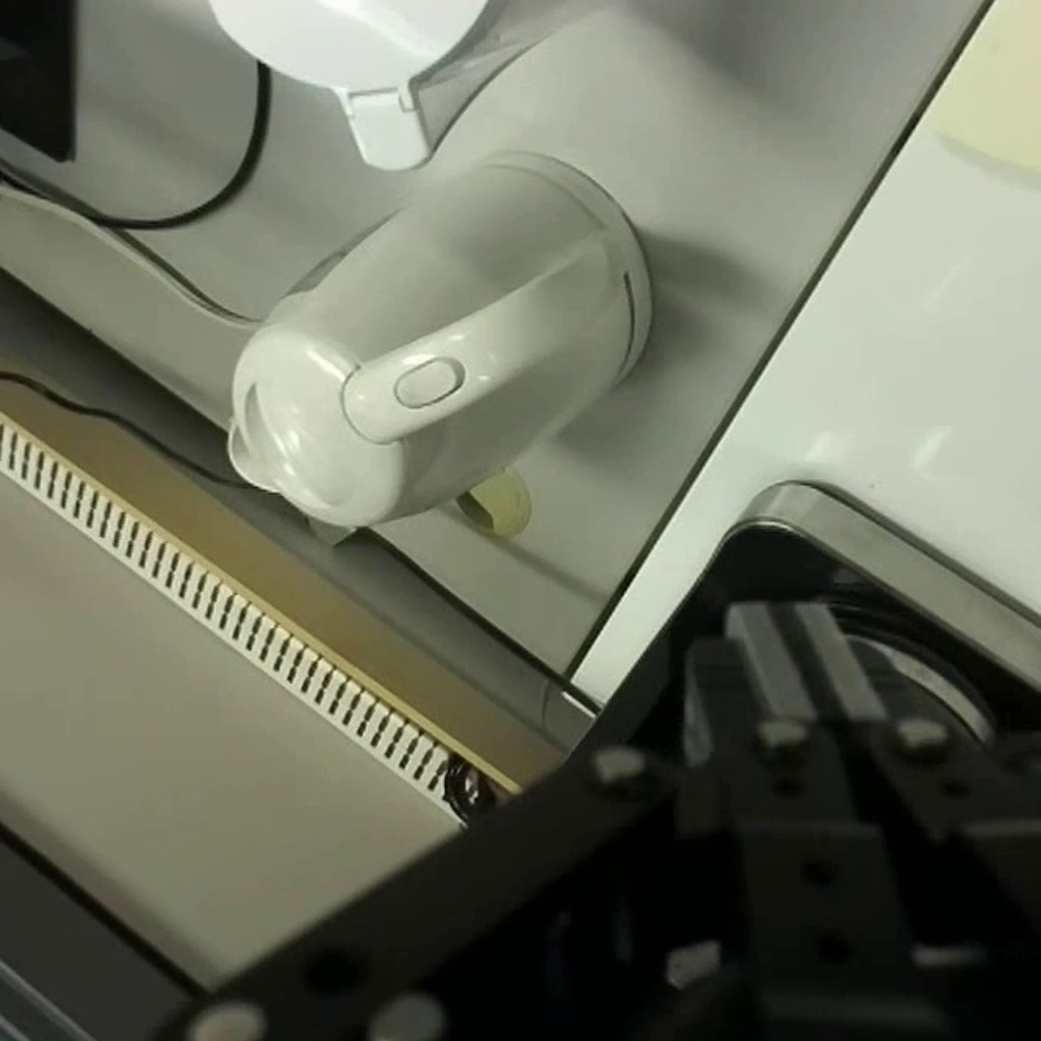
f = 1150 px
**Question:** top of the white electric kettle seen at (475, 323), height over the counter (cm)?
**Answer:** 9.5 cm

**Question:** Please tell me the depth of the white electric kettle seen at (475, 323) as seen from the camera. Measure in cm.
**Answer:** 52.0 cm

